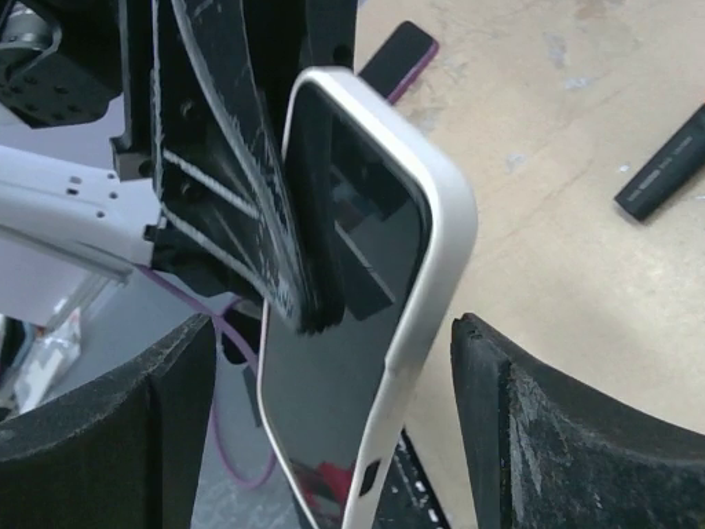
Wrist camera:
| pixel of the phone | (350,321) |
